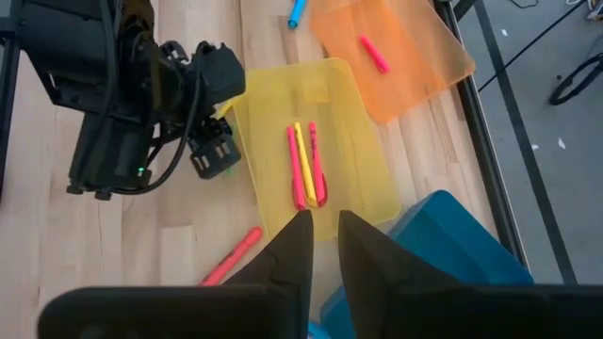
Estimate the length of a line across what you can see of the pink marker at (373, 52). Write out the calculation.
True span ≈ 8.3 cm
Opposite edges: (362, 34), (386, 72)
Span in the image = √((386 - 362)² + (72 - 34)²) = 45 px
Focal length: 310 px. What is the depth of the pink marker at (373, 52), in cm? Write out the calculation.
Distance = focal length · true span / span in the image = 310 · 8.3 / 45 = 57.2 cm
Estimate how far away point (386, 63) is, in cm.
54.5
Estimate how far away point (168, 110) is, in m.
0.300
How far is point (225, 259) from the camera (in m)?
0.412
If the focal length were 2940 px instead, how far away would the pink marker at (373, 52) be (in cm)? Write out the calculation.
Distance = focal length · true span / span in the image = 2940 · 8.3 / 45 = 542.3 cm
